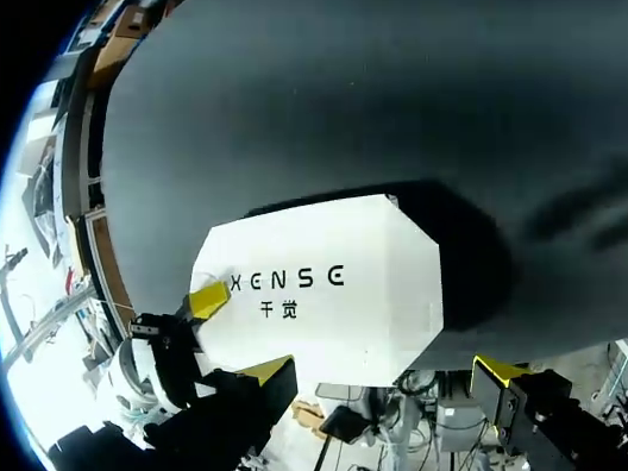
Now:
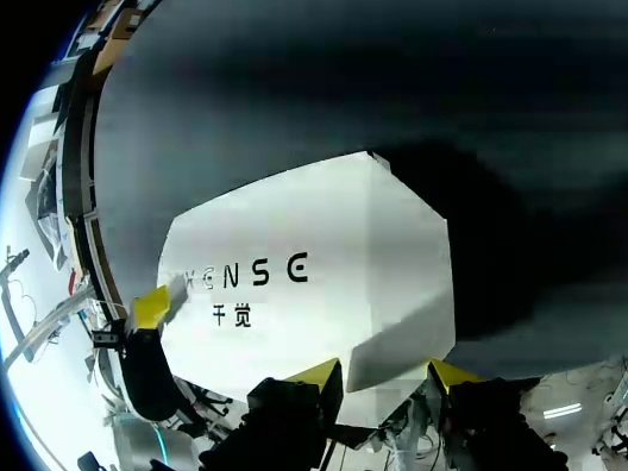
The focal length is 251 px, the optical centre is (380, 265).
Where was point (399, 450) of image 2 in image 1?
[392, 443]
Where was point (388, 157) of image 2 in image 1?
[397, 194]
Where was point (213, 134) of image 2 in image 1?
[233, 160]
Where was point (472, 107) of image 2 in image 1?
[460, 152]
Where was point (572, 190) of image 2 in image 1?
[538, 216]
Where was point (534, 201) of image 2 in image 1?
[506, 226]
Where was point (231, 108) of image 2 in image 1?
[251, 137]
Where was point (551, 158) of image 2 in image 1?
[522, 192]
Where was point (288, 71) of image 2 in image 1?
[305, 110]
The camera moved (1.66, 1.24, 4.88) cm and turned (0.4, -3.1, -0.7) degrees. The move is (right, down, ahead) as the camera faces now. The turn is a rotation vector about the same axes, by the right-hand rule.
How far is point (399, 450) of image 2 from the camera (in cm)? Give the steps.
Match in image 1: (392, 443)
Lens distortion: too large to triangulate
Estimated depth ≈ 84.1 cm
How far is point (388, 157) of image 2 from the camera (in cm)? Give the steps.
Match in image 1: (397, 194)
Lens distortion: too large to triangulate
Estimated depth ≈ 15.6 cm
